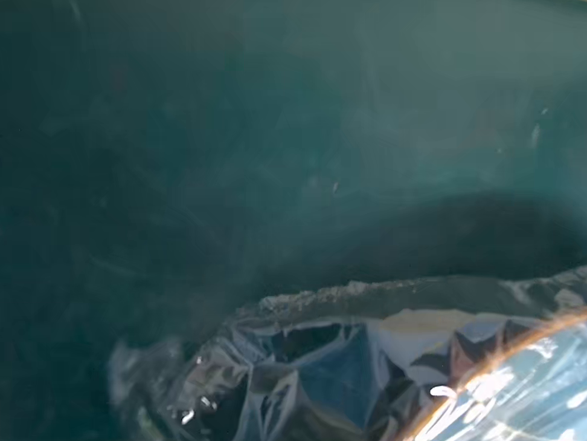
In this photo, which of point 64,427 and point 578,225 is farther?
point 578,225

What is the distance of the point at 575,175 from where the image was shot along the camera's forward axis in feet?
0.423

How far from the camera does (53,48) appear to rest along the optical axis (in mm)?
72

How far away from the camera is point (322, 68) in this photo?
90 millimetres

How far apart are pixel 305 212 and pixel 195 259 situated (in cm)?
2.6

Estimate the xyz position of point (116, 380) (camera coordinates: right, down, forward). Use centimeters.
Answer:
(-3.6, 3.1, 8.5)

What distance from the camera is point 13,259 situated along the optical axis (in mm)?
75

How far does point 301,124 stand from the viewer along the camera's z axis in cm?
9.0

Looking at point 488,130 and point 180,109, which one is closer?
point 180,109

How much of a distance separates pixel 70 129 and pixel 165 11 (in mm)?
26

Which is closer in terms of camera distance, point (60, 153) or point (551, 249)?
point (60, 153)

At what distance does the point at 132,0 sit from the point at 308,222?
5.3cm

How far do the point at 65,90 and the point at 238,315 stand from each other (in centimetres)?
5.3

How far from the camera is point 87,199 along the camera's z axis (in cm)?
7.8

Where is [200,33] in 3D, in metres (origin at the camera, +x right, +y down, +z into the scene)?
(-0.017, -0.033, 0.079)

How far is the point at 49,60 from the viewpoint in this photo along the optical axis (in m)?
0.072

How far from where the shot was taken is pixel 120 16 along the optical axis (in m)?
0.074

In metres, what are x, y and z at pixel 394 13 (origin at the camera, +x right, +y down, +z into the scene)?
(0.023, -0.044, 0.093)

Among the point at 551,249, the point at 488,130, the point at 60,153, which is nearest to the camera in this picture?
the point at 60,153

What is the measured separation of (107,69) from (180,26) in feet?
0.050

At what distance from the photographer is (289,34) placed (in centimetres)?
8.5

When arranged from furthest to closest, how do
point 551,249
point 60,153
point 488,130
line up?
1. point 551,249
2. point 488,130
3. point 60,153
